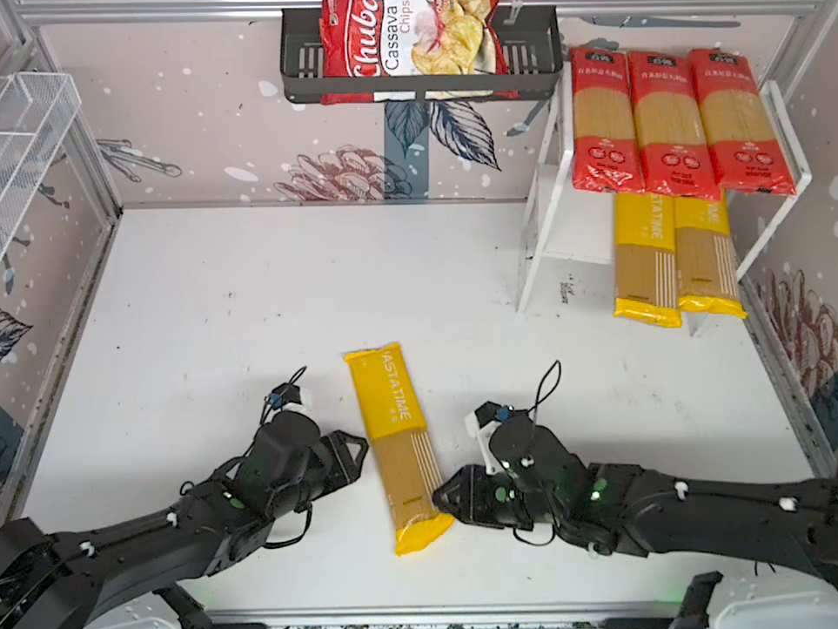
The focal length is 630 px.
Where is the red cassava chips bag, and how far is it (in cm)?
(435, 25), 88.6 cm
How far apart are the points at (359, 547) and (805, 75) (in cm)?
100.4
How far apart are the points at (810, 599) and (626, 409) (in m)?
0.450
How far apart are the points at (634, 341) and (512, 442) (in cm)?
45.3
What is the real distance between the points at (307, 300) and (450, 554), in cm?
46.5
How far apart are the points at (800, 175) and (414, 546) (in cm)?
66.9
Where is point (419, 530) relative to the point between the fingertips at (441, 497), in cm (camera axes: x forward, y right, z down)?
-1.0, -2.9, 3.8
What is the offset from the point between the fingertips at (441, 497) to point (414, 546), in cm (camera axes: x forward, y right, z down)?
-1.4, -3.6, 5.8
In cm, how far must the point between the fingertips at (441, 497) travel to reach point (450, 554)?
7.2
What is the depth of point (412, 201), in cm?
127.5
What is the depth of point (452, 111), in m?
1.143
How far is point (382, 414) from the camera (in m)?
0.927
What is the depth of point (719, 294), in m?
0.863
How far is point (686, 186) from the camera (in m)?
0.770
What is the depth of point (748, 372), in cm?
101.3
